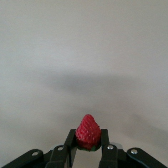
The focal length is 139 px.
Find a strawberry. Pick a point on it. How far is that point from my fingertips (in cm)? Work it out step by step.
Where the fingertips would meet: pixel (88, 136), depth ≈ 16.4 cm
Strawberry: pixel (88, 131), depth ≈ 14.1 cm
Ahead = object depth - fingertip depth = 14.1 - 16.4 = -2.3 cm
Right of the fingertips ≈ 0.1 cm
Down from the fingertips ≈ -1.4 cm
Straight-line distance = sqrt(ahead^2 + right^2 + down^2) = sqrt((-2.3)^2 + 0.1^2 + (-1.4)^2) = 2.7 cm
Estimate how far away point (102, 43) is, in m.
0.243
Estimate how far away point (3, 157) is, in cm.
33.2
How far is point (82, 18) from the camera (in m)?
0.252
